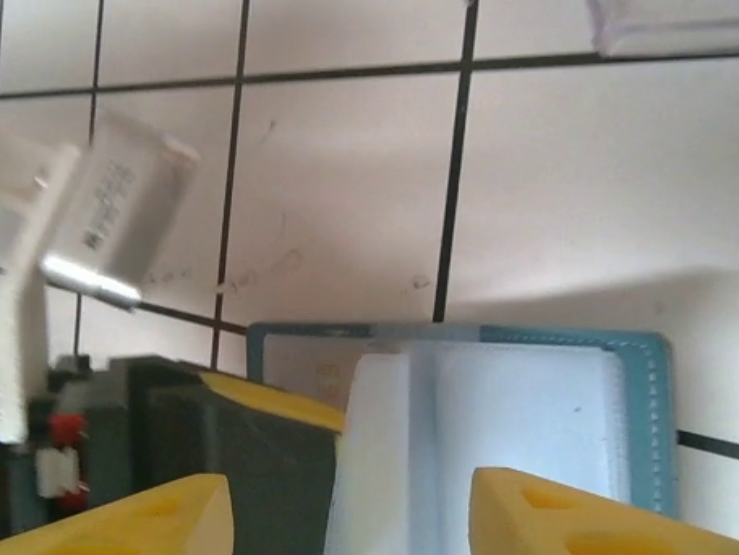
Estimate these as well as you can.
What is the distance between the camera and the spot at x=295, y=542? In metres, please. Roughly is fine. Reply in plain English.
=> From the lens, the spot at x=295, y=542 is about 0.16 metres away.
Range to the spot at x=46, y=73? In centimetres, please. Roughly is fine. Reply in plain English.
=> The depth of the spot at x=46, y=73 is 33 centimetres.
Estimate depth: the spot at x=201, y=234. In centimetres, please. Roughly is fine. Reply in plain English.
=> The spot at x=201, y=234 is at a depth of 27 centimetres.
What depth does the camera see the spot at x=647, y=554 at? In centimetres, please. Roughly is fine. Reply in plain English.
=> The distance between the lens and the spot at x=647, y=554 is 7 centimetres.
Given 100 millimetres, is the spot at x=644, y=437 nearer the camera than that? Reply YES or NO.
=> NO
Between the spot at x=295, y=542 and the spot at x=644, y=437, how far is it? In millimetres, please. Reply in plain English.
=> The real-world distance between the spot at x=644, y=437 and the spot at x=295, y=542 is approximately 94 millimetres.
